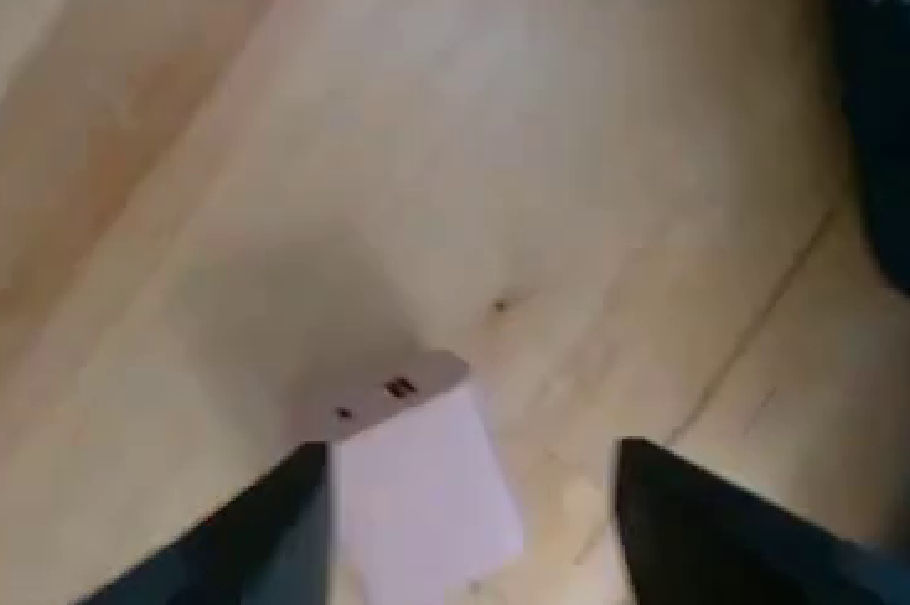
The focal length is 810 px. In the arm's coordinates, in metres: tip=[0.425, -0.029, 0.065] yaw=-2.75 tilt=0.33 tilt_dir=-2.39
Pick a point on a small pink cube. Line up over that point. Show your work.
Small pink cube: pixel (417, 487)
Going straight down, the gripper lands at: (348, 343)
Error right in the picture ≈ 0.008 m
Error up in the picture ≈ -0.024 m
Picture right, in the arm's axes = (cos(yaw), sin(yaw)) = (cos(-2.75), sin(-2.75)) = (-0.924, -0.382)
Picture up, in the arm's axes = (-sin(yaw), cos(yaw)) = (0.382, -0.924)
Move = error right × picture right + error up × picture up = 0.008 × (-0.924, -0.382) + (-0.024) × (0.382, -0.924) = (-0.017, 0.019) m
Target = tip + move = (0.425, -0.029) + (-0.017, 0.019) = (0.408, -0.010) m
Distance to move = √((-0.017)² + 0.019²) = 0.025 m
Lined up to begin with (within 0.02 m)? 0.025 ≥ 0.02, so no
